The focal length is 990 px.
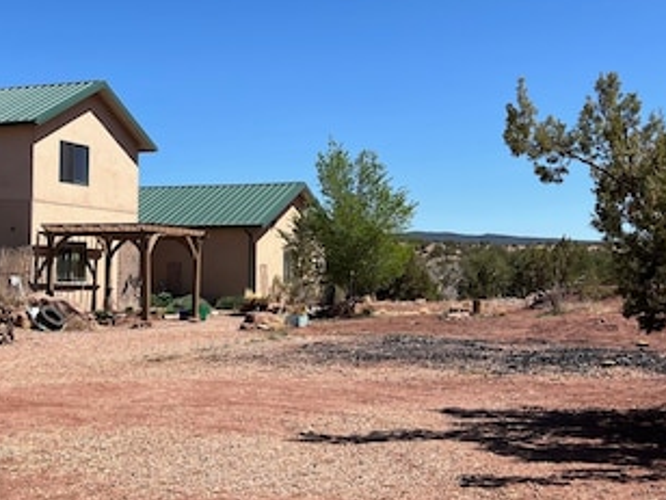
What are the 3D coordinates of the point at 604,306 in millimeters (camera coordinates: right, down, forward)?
(8438, 1767, 32227)

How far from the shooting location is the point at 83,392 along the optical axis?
538 inches

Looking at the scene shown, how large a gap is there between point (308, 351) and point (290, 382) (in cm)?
522

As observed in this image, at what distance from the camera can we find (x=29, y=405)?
12.3 metres

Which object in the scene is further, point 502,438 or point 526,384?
point 526,384

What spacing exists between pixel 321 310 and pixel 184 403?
21592 mm

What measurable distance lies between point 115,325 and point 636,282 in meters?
18.3

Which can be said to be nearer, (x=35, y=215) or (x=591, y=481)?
(x=591, y=481)

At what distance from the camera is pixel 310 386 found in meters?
15.0

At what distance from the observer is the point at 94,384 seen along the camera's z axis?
48.0ft

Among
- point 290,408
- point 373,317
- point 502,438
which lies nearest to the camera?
point 502,438

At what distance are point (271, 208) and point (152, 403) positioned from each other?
84.0ft

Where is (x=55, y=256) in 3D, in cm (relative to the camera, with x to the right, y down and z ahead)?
(-819, 20, 2840)

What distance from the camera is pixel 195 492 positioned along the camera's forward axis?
7683 mm

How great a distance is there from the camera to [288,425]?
11246 millimetres

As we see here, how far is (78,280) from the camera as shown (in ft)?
100

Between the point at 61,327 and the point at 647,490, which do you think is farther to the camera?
the point at 61,327

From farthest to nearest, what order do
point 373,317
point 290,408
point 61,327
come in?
point 373,317, point 61,327, point 290,408

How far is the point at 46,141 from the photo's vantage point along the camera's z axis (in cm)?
2852

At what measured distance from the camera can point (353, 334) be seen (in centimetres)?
2573

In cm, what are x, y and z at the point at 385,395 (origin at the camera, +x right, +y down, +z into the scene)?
(73, 206, 1421)

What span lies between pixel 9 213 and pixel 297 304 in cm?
1184

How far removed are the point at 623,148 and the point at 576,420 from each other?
3287 millimetres
